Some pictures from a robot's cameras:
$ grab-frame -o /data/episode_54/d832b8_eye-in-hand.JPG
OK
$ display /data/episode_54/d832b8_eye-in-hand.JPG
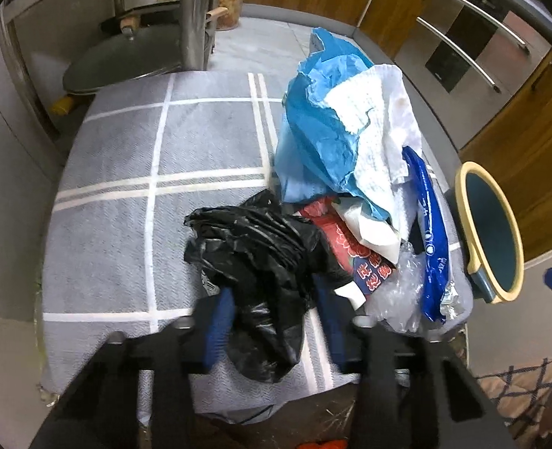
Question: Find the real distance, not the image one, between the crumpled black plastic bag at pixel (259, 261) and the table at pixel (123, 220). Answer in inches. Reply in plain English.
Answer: Taking depth into account, the crumpled black plastic bag at pixel (259, 261) and the table at pixel (123, 220) are 6.0 in apart.

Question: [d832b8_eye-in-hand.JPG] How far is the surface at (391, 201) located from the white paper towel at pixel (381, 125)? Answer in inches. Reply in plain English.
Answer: The vector from the surface at (391, 201) to the white paper towel at pixel (381, 125) has a length of 2.5 in.

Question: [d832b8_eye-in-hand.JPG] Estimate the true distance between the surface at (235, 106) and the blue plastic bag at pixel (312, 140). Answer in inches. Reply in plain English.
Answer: distance from the surface at (235, 106) to the blue plastic bag at pixel (312, 140) is roughly 6.8 in

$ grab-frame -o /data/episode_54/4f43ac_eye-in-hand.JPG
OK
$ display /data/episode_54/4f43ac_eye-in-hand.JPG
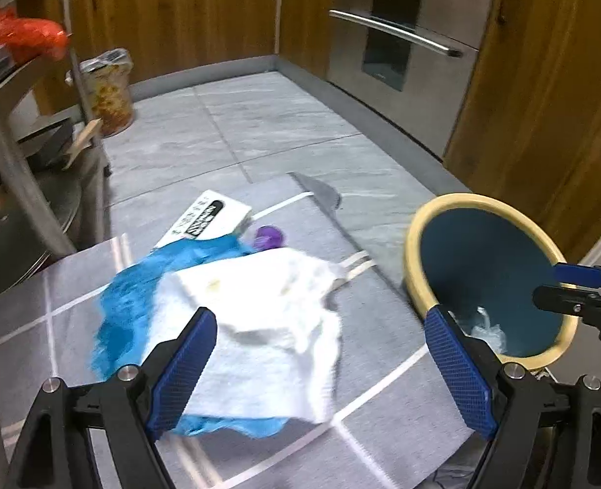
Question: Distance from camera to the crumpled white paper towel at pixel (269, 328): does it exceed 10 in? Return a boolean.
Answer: false

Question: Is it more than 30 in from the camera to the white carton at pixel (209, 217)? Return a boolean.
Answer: false

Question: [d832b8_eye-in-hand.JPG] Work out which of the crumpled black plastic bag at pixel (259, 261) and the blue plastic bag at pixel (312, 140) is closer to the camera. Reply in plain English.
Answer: Of the crumpled black plastic bag at pixel (259, 261) and the blue plastic bag at pixel (312, 140), the shallower in depth is the crumpled black plastic bag.

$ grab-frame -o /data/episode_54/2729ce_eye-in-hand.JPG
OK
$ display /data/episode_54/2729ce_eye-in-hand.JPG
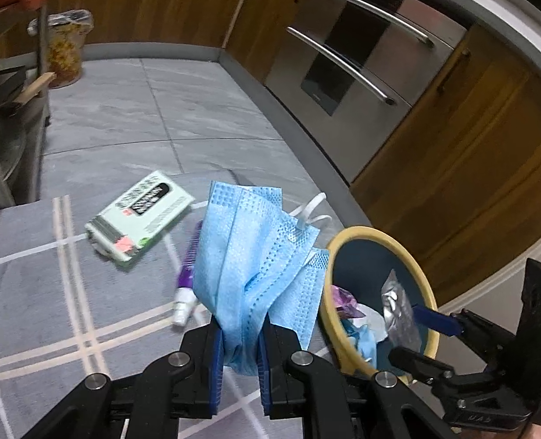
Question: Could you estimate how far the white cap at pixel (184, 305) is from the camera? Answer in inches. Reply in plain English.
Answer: The estimated depth of the white cap at pixel (184, 305) from the camera is 9.7 in.

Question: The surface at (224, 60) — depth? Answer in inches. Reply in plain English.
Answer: Along the camera's viewing axis, the surface at (224, 60) is 49.9 in out.

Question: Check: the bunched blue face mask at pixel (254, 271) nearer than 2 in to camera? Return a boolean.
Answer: false

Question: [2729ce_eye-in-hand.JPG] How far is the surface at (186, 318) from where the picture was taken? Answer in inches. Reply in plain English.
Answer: In camera coordinates, the surface at (186, 318) has a depth of 9.6 in.

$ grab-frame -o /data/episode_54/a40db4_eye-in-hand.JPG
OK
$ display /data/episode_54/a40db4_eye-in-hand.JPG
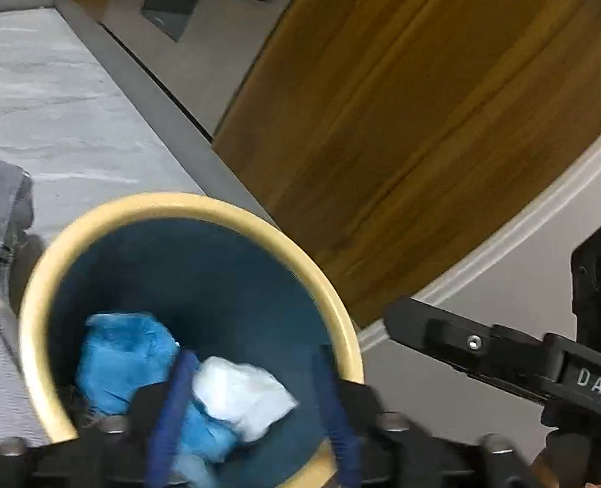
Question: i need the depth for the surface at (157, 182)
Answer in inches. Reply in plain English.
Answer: The camera sees the surface at (157, 182) at a depth of 25.5 in.

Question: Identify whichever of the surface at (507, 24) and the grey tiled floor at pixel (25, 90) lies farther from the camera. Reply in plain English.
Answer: In this photo, of the surface at (507, 24) and the grey tiled floor at pixel (25, 90), the more distant one is the grey tiled floor at pixel (25, 90).

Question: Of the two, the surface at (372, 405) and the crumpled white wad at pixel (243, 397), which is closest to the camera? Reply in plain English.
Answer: In the depth comparison of the surface at (372, 405) and the crumpled white wad at pixel (243, 397), the closer one is the surface at (372, 405).

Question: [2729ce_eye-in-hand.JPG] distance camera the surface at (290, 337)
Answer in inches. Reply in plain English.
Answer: The distance between the lens and the surface at (290, 337) is 3.4 in.

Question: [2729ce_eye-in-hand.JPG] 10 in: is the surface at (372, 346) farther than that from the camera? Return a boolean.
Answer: true

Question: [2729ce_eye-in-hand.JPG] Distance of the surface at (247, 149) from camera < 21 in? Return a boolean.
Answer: false

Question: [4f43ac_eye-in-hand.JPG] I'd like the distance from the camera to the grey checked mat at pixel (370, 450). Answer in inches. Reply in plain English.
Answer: The depth at the grey checked mat at pixel (370, 450) is 8.1 in.

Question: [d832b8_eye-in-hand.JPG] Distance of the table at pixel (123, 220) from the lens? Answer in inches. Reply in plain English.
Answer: The distance from the camera to the table at pixel (123, 220) is 7.0 in.

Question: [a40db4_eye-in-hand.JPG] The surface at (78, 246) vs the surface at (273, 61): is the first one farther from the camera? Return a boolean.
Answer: false

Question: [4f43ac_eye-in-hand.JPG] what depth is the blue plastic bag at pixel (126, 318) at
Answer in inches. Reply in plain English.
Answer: The blue plastic bag at pixel (126, 318) sits 8.0 in from the camera.

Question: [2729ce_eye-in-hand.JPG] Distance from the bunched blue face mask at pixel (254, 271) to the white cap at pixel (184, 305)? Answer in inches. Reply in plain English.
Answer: Taking depth into account, the white cap at pixel (184, 305) and the bunched blue face mask at pixel (254, 271) are 6.9 in apart.

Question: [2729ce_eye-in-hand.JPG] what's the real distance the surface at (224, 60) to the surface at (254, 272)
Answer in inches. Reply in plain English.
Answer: The 3D distance between the surface at (224, 60) and the surface at (254, 272) comes to 58.4 in.

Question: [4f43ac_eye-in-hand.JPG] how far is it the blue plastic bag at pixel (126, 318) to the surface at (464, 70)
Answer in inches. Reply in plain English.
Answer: Going straight from the blue plastic bag at pixel (126, 318) to the surface at (464, 70) covers 29.3 in.

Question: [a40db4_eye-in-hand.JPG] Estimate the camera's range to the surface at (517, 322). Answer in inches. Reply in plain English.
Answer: By my estimate, the surface at (517, 322) is 12.2 in from the camera.

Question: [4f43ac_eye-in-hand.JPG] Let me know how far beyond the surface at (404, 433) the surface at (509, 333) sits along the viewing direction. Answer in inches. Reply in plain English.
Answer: Compared with the surface at (404, 433), the surface at (509, 333) is farther from the lens by 6.5 in.

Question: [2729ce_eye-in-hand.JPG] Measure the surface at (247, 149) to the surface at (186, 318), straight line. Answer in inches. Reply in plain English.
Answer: The vector from the surface at (247, 149) to the surface at (186, 318) has a length of 28.6 in.

